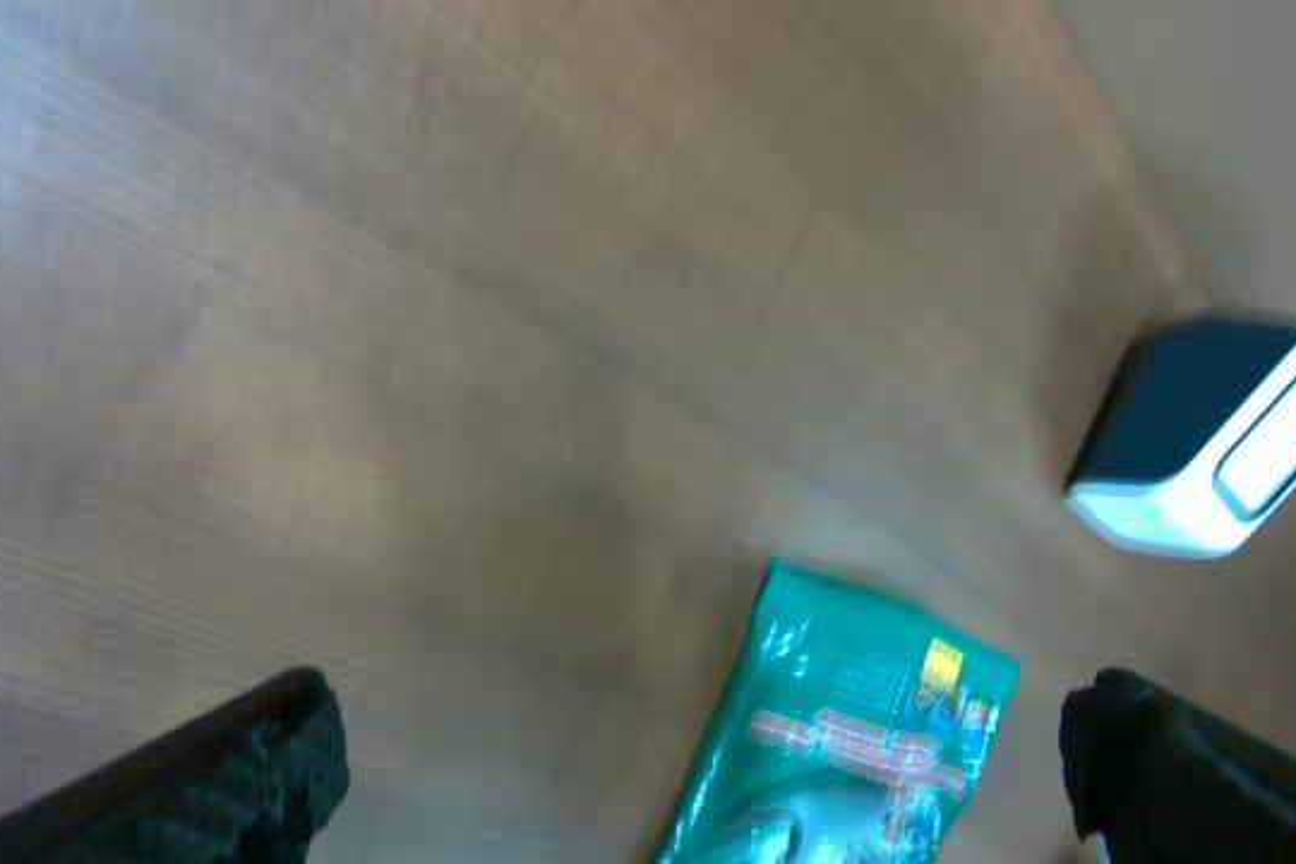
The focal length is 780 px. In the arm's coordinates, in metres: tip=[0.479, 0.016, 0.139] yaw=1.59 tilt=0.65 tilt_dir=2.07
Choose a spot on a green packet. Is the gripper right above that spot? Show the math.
Green packet: at (848, 735)
Where the gripper would land: (411, 475)
Gap right in the picture ≈ 0.164 m
Gap up in the picture ≈ -0.128 m
Picture right, in the arm's axes = (cos(yaw), sin(yaw)) = (cos(1.59), sin(1.59)) = (-0.019, 1.000)
Picture up, in the arm's axes = (-sin(yaw), cos(yaw)) = (-1.000, -0.019)
Move = gap right * picture right + gap up * picture up = 0.164 * (-0.019, 1.000) + (-0.128) * (-1.000, -0.019) = (0.125, 0.166) m
Target = tip + move = (0.479, 0.016) + (0.125, 0.166) = (0.604, 0.182) m
Length of the move = sqrt(0.125^2 + 0.166^2) = 0.208 m
Lined up (within 0.02 m)? 0.208 >= 0.02, so no
